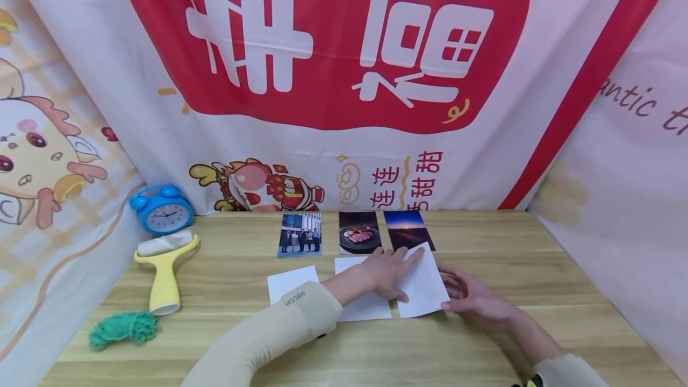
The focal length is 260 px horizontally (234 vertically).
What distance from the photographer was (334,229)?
668 millimetres

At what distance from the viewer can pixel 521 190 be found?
701 millimetres

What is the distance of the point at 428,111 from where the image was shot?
554mm

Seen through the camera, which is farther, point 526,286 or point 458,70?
point 526,286

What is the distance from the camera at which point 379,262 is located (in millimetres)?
487

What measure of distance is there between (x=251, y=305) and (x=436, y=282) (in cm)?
36.5

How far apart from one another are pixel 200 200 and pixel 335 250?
1.256 ft

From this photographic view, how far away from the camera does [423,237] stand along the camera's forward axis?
2.148ft

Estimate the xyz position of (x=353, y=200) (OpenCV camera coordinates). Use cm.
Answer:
(1.1, 2.1, 70.2)

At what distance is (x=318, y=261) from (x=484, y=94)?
0.537 meters

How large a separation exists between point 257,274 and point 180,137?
37.3cm

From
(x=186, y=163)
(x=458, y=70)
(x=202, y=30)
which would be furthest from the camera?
(x=186, y=163)

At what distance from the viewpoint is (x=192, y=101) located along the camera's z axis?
50.9 centimetres

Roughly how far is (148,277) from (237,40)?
0.547 m

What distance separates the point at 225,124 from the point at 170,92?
0.371ft

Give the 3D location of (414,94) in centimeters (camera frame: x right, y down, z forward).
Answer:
(13.2, -22.1, 52.3)

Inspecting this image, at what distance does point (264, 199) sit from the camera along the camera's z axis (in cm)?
69.6

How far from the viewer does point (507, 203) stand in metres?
0.743

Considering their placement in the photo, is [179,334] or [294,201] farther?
[294,201]

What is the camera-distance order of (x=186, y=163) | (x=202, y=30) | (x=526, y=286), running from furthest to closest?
(x=186, y=163) > (x=526, y=286) > (x=202, y=30)

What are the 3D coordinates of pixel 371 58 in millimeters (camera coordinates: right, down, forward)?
(40, -273, 471)

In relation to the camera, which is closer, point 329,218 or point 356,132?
point 356,132

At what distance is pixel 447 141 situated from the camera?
0.608 m
